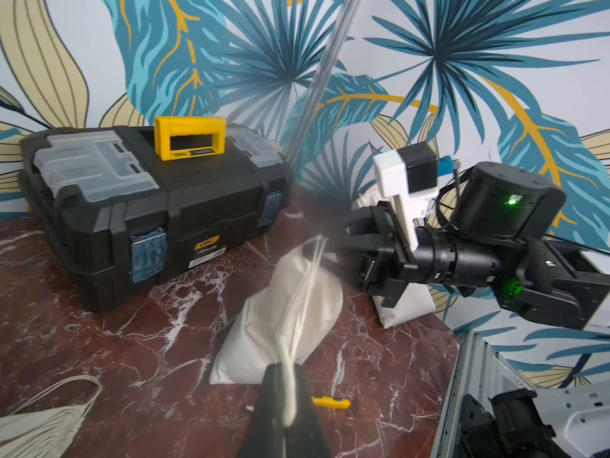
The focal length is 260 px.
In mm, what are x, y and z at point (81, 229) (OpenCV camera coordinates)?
(-242, 0, 255)

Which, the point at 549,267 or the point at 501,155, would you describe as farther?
the point at 501,155

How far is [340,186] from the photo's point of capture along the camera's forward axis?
0.861 metres

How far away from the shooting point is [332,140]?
2.736 feet

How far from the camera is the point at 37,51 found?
30.7 cm

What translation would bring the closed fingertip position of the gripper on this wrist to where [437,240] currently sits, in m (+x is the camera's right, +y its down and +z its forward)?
(0.145, -0.039, 0.187)

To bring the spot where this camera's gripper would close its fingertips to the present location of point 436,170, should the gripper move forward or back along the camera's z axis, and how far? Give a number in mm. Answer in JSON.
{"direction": "forward", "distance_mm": 127}

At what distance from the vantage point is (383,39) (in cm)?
67.6

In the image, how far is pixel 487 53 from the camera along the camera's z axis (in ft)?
1.888

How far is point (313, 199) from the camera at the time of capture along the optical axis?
3.076ft

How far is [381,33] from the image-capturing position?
2.213 feet

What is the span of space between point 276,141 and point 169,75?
0.419 metres

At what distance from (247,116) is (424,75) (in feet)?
1.467

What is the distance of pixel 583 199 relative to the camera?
56.6 cm

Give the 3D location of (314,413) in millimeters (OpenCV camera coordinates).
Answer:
(2, 47, 71)

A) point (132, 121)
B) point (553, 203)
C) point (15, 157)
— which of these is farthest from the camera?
point (132, 121)

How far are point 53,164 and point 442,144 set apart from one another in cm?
75.4

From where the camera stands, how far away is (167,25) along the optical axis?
40.8 cm

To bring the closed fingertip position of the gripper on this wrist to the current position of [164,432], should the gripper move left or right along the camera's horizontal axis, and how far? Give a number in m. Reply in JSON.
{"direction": "left", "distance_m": 0.168}

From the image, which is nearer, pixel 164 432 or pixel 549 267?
pixel 549 267

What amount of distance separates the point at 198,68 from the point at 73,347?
1.608 feet

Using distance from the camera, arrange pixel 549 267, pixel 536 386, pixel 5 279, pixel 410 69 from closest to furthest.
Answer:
pixel 549 267
pixel 5 279
pixel 410 69
pixel 536 386

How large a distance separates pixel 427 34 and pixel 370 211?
1.829 feet

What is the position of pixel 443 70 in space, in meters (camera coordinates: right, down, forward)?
(0.317, -0.344, 0.624)

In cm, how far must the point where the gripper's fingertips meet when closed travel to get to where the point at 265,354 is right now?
22.8

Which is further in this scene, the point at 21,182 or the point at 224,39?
the point at 224,39

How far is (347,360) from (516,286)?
322 millimetres
